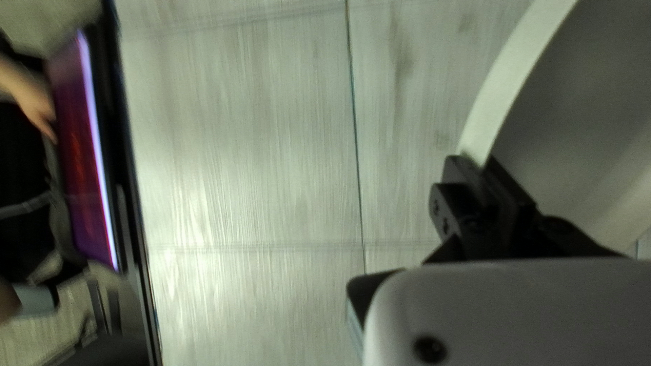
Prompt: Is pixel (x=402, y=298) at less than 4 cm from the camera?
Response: No

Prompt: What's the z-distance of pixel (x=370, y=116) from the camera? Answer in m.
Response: The camera is separated from pixel (x=370, y=116) by 0.437 m.

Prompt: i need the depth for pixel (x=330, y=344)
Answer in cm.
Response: From where the picture was taken, pixel (x=330, y=344) is about 49.3 cm away.

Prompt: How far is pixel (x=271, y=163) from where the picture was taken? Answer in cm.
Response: In this image, the depth of pixel (x=271, y=163) is roughly 46.5 cm.

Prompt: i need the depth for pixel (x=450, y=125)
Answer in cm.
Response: In camera coordinates, pixel (x=450, y=125) has a depth of 42.5 cm.

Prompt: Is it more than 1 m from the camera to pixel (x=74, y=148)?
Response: No

